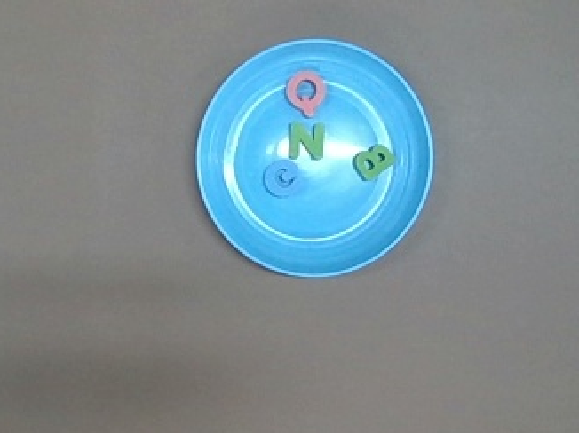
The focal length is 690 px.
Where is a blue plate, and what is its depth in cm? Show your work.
Pixel: (318, 235)
Opposite edges: (196, 158), (434, 158)
Span in pixels = 434 - 196 = 238 px
Real span: about 19.9 cm
Distance = focal length * real span / span in pixels = 690 * 19.9 / 238 = 57.7 cm
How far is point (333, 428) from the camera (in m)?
0.619
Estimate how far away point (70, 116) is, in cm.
59.5
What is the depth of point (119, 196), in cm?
60.1
